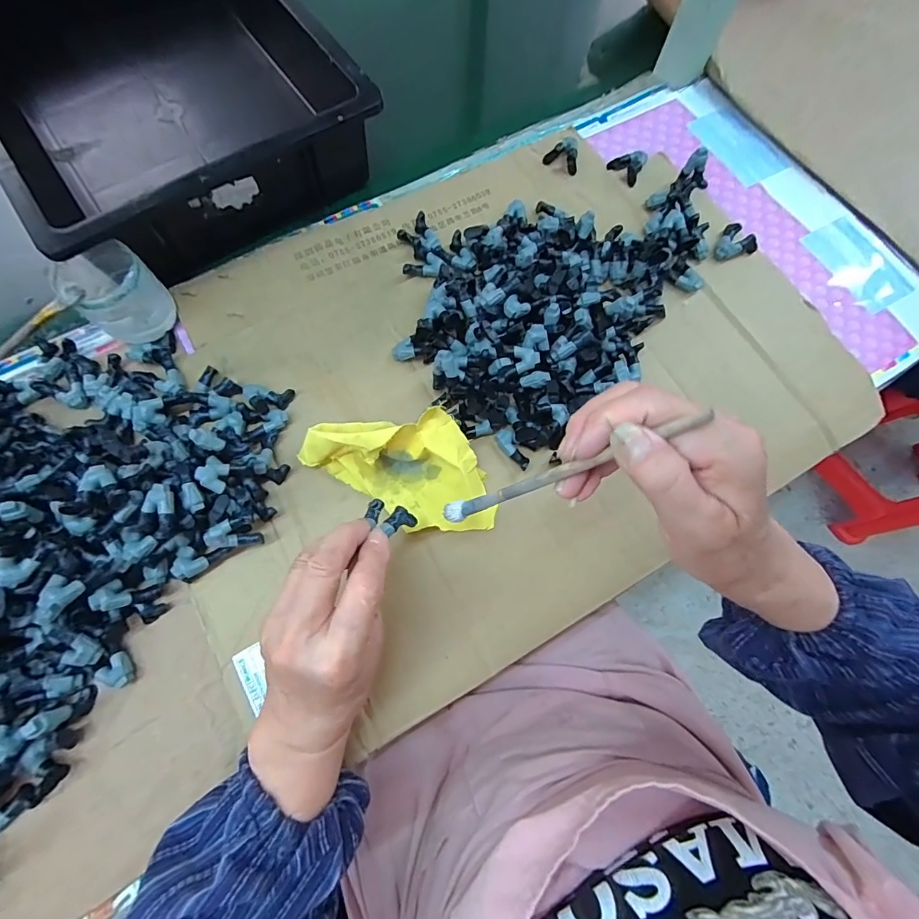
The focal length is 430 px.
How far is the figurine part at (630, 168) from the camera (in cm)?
46.9
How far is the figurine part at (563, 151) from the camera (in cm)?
46.9
